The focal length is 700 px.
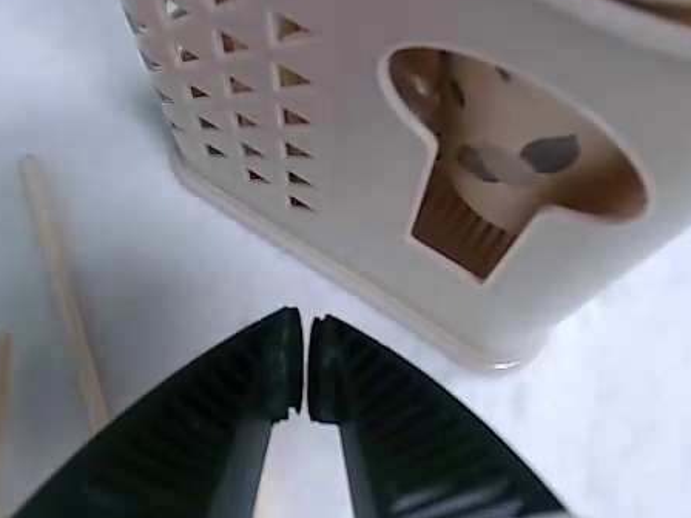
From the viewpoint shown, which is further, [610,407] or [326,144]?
[610,407]

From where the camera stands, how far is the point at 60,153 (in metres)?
0.25

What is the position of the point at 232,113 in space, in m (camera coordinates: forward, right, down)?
(0.179, -0.029, -0.038)

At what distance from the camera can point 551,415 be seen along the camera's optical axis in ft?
0.73

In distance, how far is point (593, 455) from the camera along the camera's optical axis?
0.714 feet

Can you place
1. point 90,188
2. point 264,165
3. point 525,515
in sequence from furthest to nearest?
point 90,188 > point 264,165 > point 525,515

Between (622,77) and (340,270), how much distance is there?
0.465ft

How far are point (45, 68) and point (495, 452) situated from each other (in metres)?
0.24

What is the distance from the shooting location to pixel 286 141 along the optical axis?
0.17 m

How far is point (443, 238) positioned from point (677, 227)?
0.208ft

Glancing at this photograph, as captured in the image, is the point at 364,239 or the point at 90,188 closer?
the point at 364,239

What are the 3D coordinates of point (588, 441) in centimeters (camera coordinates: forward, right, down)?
(21.9, 7.4, 5.6)

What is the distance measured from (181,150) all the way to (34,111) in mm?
70

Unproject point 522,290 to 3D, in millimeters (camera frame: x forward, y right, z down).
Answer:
(167, 42, 7)

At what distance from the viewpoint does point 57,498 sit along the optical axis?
0.09m

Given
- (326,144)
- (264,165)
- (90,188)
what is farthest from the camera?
(90,188)

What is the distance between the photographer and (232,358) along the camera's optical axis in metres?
0.12

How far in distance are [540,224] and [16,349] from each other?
0.556 ft

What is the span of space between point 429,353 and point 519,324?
4.5 centimetres

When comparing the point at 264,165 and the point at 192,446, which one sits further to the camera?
the point at 264,165

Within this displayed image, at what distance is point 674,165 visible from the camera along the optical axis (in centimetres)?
10.4

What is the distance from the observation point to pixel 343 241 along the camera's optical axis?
20.7 centimetres

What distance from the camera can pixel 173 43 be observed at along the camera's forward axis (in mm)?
166
